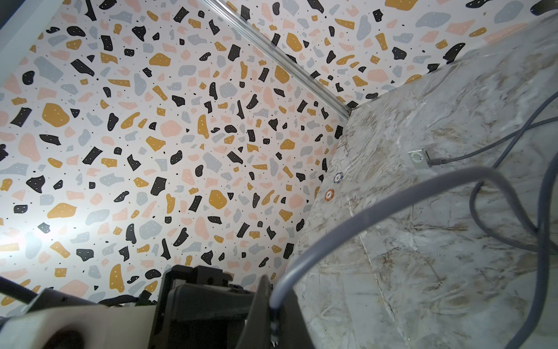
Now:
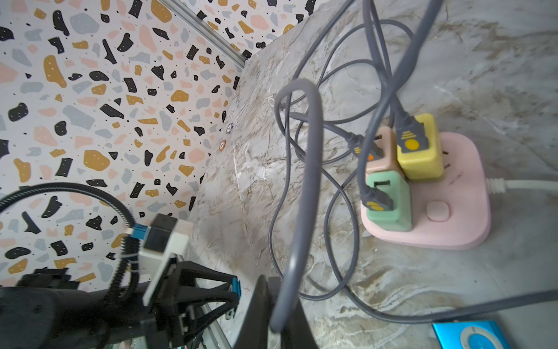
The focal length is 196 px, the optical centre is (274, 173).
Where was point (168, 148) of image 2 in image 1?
[273, 192]
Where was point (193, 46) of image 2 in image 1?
[303, 101]
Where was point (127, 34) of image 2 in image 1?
[255, 95]
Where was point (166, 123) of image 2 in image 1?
[274, 169]
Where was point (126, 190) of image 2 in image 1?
[235, 229]
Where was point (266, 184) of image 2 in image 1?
[420, 257]
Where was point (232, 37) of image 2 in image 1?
[341, 90]
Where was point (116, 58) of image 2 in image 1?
[245, 114]
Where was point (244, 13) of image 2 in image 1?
[362, 69]
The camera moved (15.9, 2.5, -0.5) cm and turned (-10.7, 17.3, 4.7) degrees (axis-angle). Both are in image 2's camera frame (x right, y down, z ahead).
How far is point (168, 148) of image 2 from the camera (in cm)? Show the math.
Match in image 1: (273, 192)
Lens distortion: small
With the camera's turn undone = (273, 192) rotated by (10.7, -17.3, -4.7) degrees = (212, 158)
Disparity in x = 212 - 168 = 44 px
Pixels from centre = 212 - 274 = -62 px
Depth = (focal length · move right - pixels from centre · move ahead) / disparity = (196 · 15.9 - (-62) · (-0.5)) / 44 = (3116.4 - 31) / 44 = 3085.4 / 44 = 70.1 cm
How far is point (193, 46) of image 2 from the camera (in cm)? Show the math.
Match in image 1: (303, 101)
Lens distortion: small, but non-square pixels can throw off triangulation
Depth by eye ≈ 72.2 cm
